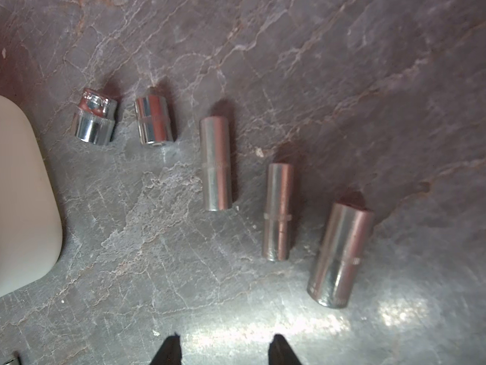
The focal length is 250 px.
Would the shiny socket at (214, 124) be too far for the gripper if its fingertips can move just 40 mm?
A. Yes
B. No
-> A
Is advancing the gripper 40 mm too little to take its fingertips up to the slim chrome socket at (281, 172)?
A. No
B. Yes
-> B
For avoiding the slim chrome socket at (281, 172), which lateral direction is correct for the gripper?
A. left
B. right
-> A
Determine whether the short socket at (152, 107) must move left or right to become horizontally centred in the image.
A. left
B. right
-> B
